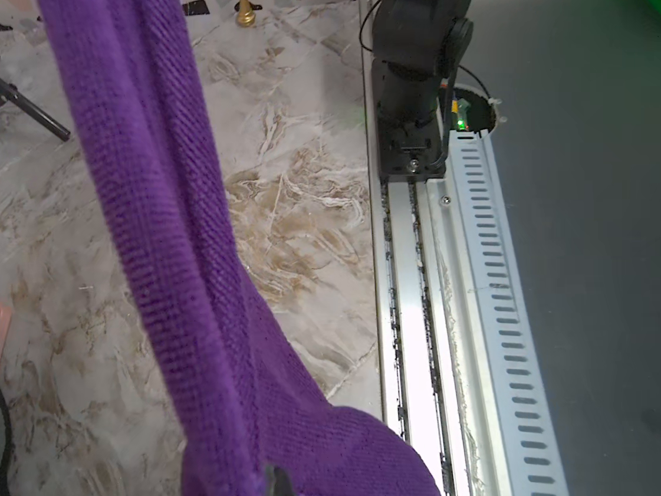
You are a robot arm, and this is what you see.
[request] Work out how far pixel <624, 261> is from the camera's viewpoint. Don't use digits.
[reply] Forty-two centimetres.
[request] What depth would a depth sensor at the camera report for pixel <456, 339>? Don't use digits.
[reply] Thirty-eight centimetres.
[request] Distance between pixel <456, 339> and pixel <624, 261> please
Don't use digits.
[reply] Seventeen centimetres.
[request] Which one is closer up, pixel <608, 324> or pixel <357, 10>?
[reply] Pixel <608, 324>.
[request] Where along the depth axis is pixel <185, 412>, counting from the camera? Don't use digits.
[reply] Six centimetres.
